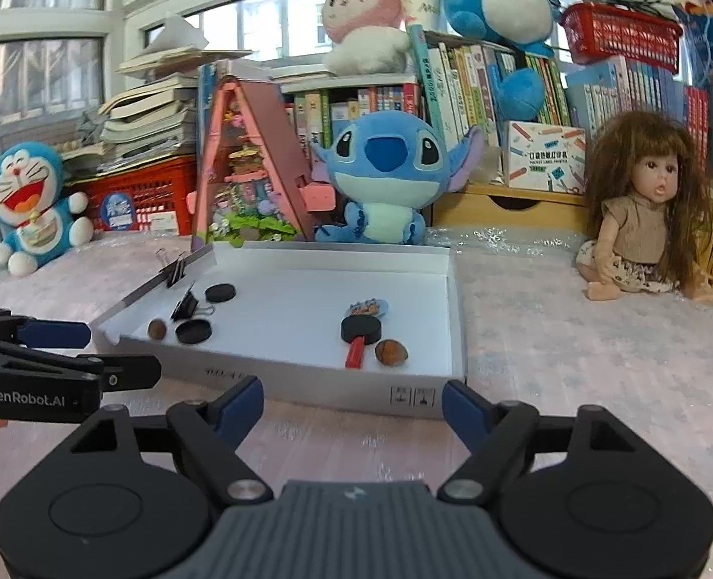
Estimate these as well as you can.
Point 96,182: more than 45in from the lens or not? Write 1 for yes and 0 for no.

0

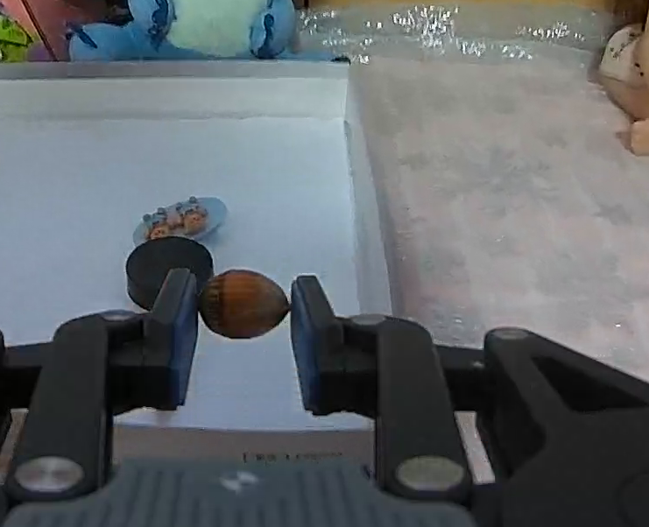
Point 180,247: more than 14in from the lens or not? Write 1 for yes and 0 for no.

0

